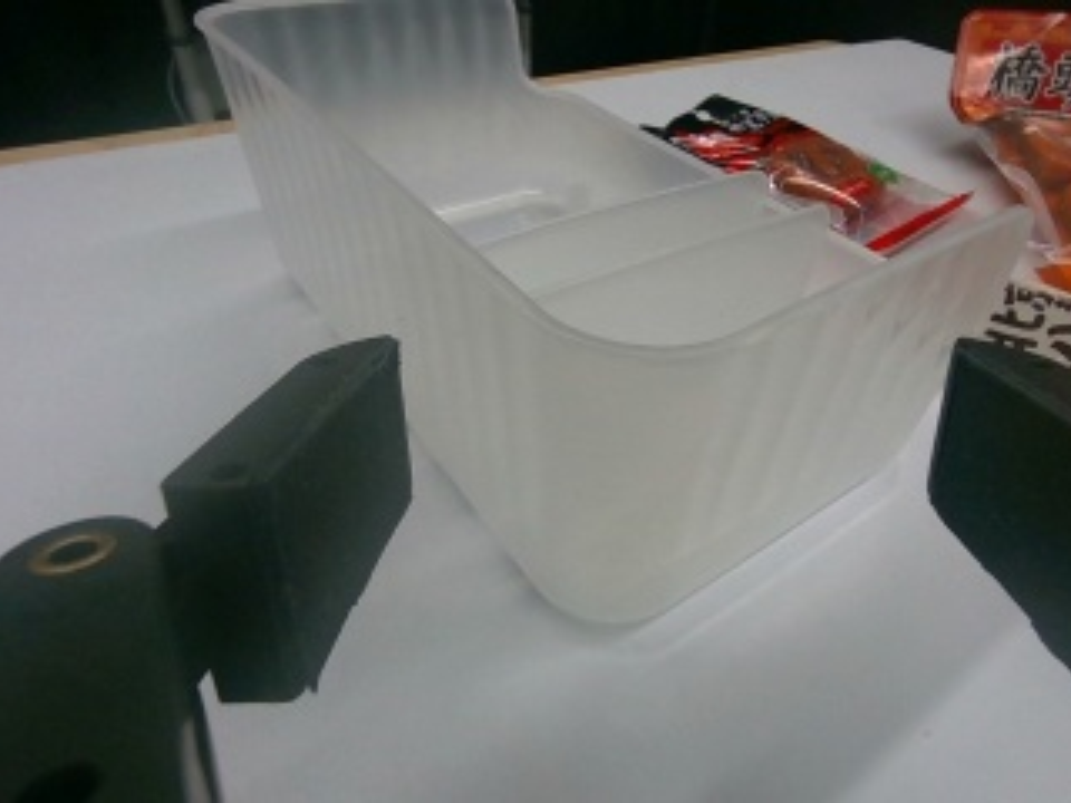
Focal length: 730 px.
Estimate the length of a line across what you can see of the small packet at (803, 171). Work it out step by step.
Actual size: about 14.8 cm
Edges: (677, 117), (929, 226)
Apparent size = sqrt((929 - 677)^2 + (226 - 117)^2) = 275 px
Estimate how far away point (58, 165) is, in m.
0.347
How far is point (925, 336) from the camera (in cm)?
16.6
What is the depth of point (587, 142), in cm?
31.3
